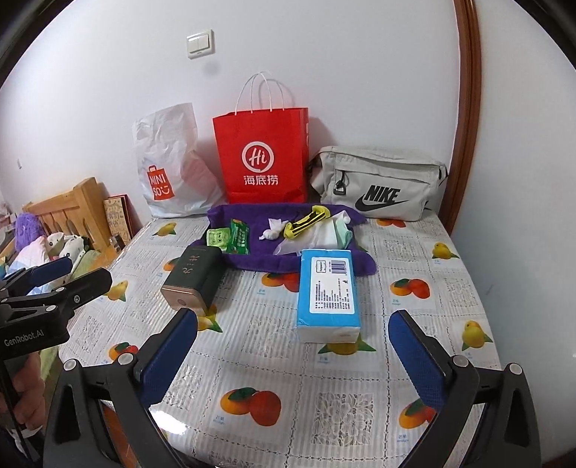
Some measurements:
If you stretched a string from the white-green cloth at (x=326, y=234) straight to the crumpled white tissue at (x=272, y=230), how long would it be? Roughly is fine. Reply in plain English.
Answer:
Estimated: 13cm.
The purple cloth at (x=259, y=214): how much farther than the dark green box at (x=193, y=276)? Roughly is fine. Reply in plain English.
Answer:
The gap is 24cm.
The blue tissue pack at (x=327, y=294) and the red paper bag at (x=262, y=155): which one is nearer to the camera? Reply in plain English.
Answer:
It's the blue tissue pack.
Compute the depth of the white Miniso bag at (x=169, y=166) in camera coordinates. Roughly is fine. Reply in plain English.
Answer:
I'd say 52cm.
Estimate depth: the crumpled white tissue at (x=272, y=230). Roughly is fine. Reply in plain English.
Answer:
Approximately 53cm.
Estimate depth: the white-green cloth at (x=326, y=234). Roughly is fine. Reply in plain English.
Answer:
46cm, roughly.
Has the spot at (x=406, y=238) got more than 110cm of space between it and the camera? Return a boolean.
Answer:
false
Estimate the distance between the camera and the grey Nike pouch at (x=378, y=181). Roughly is fine. Reply in plain English.
Answer:
Close to 54cm.
